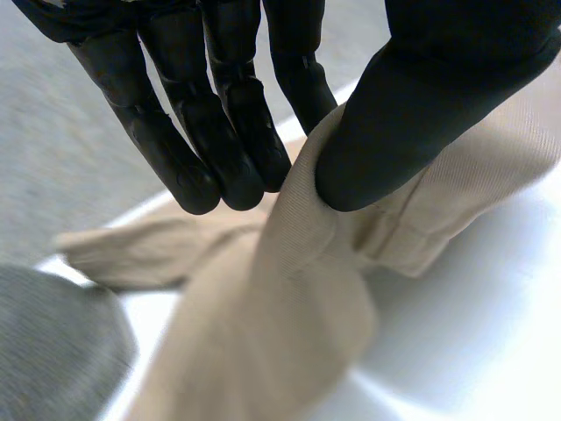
- What is the direct line distance between the spot seen at (53, 343) and the spot at pixel (25, 172)?
- 36.6 cm
- Say whether the spot at pixel (37, 363) sits closer to the lens than the spot at pixel (73, 171) does. (yes/no)
- yes
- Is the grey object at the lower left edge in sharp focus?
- No, it looks blurry.
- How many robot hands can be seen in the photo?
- One robot hand can be seen.
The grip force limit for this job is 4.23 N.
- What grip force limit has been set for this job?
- 4.23 N
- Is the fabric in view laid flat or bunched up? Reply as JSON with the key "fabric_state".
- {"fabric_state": "bunched up"}
- Distance of the spot seen at (53, 343) from the lens?
- 27.6 cm
